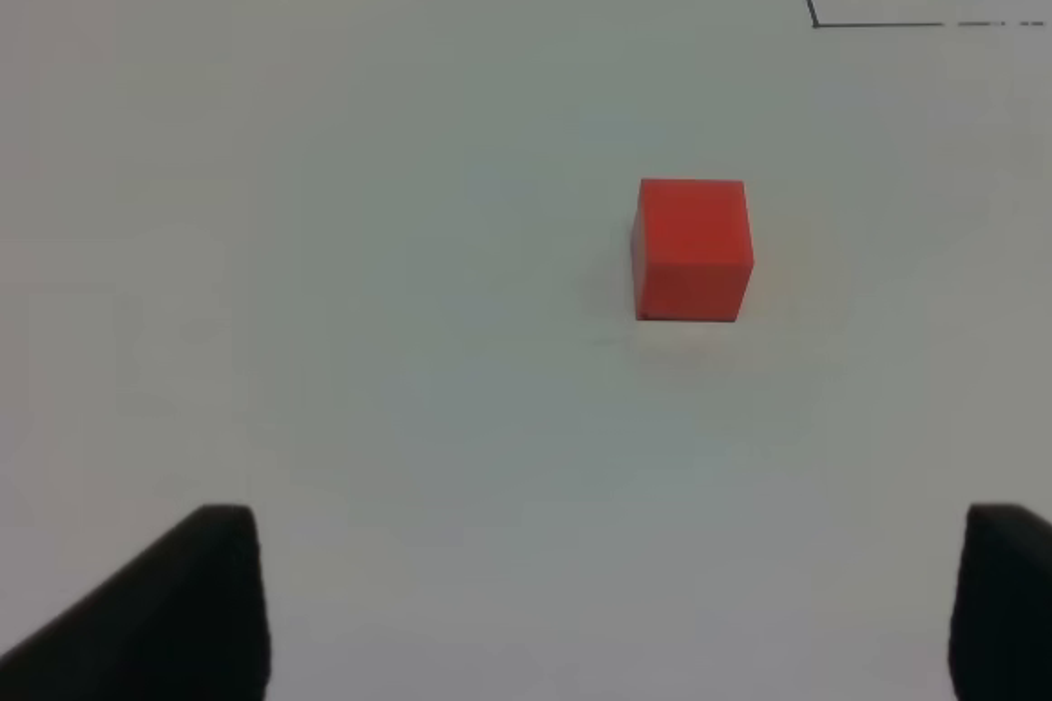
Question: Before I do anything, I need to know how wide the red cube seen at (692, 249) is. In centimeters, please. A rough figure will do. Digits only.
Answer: 4

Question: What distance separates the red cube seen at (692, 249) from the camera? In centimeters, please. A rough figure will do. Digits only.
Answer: 37

